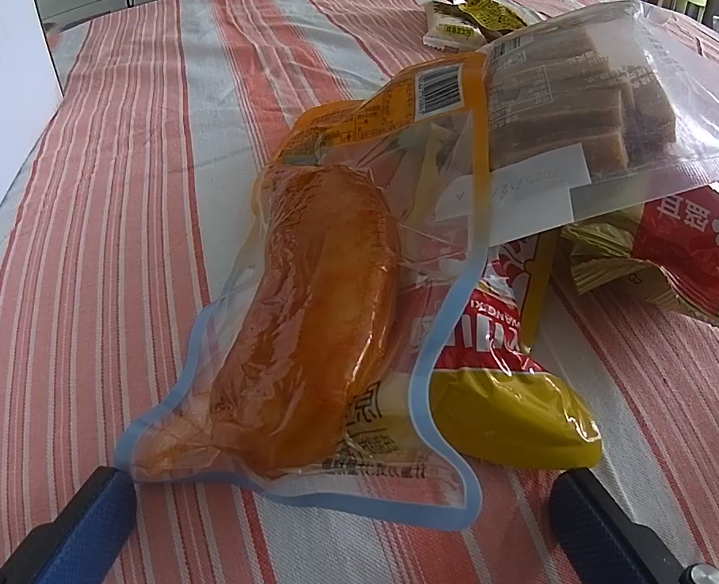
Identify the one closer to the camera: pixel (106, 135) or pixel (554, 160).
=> Pixel (554, 160)
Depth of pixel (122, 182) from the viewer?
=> 18.6 cm
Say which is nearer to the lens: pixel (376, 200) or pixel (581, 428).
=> Pixel (581, 428)
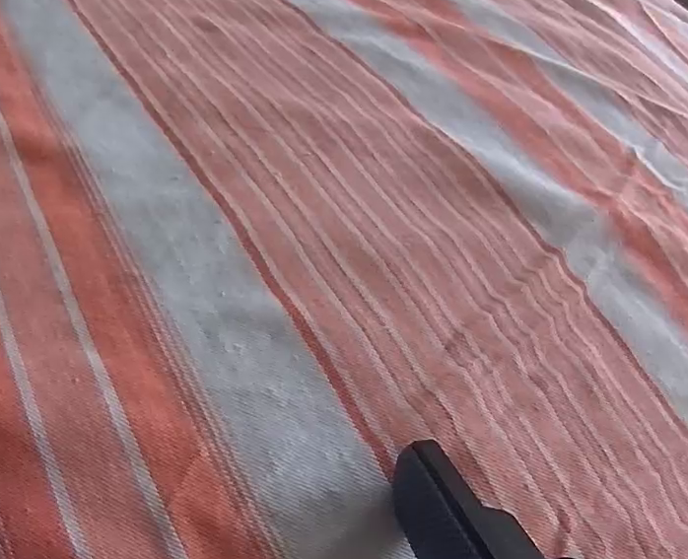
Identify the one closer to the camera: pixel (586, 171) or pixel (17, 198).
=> Pixel (17, 198)
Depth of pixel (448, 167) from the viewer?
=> 18.8 cm
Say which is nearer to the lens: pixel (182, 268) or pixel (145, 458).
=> Pixel (145, 458)
